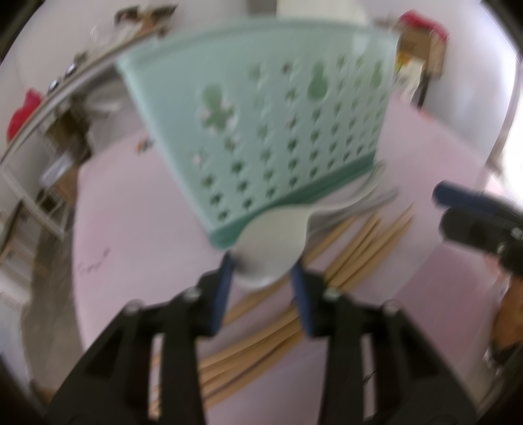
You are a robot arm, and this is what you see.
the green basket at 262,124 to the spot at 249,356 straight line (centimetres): 14
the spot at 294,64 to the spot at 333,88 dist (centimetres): 3
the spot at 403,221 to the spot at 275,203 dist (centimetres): 12
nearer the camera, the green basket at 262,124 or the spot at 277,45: spot at 277,45
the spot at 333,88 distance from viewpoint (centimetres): 10
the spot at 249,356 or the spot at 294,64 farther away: spot at 249,356
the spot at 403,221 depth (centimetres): 15
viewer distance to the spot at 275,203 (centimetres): 15
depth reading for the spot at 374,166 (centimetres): 19
